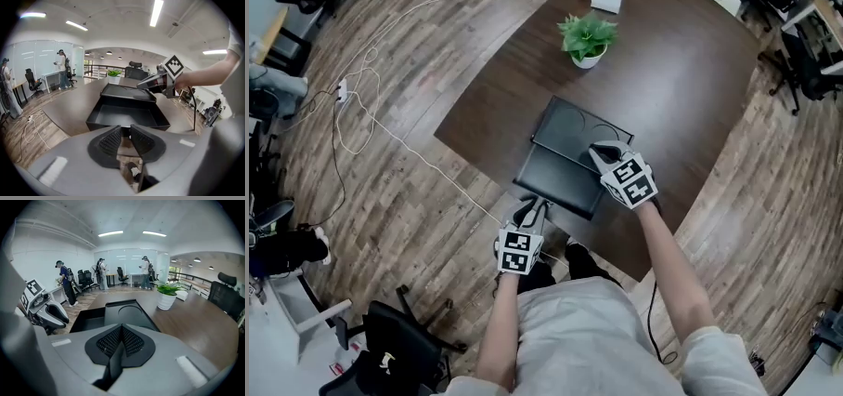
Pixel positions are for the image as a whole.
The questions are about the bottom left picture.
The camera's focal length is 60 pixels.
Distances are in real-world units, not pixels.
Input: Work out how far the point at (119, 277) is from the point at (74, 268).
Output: 8.2 ft.
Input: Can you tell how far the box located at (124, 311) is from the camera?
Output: 0.7 ft.
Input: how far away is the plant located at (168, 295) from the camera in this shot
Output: 0.8 ft.
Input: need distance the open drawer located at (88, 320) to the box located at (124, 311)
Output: 0.6 ft.
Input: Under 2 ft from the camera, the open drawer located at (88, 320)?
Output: Yep.
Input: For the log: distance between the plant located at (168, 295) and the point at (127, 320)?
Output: 0.7 ft.
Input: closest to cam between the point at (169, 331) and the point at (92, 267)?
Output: The point at (169, 331).
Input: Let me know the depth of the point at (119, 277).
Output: 11.5 ft.
